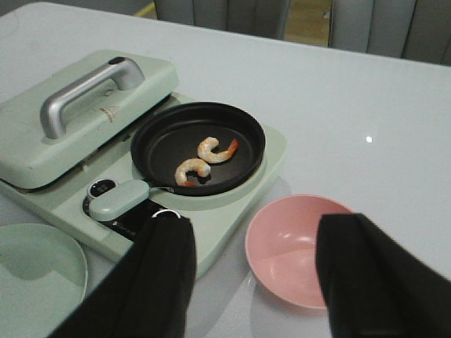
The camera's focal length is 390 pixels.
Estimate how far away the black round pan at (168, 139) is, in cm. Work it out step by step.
Actual size ≈ 15.9 cm
Edge pixels: (131, 149), (263, 149)
Size in pixels = 263 - 131 = 132 px
Depth = focal length * actual size / size in pixels = 390 * 15.9 / 132 = 47.0 cm
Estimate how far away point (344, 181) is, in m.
0.533
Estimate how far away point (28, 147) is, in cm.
41.2
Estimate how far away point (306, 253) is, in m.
0.411
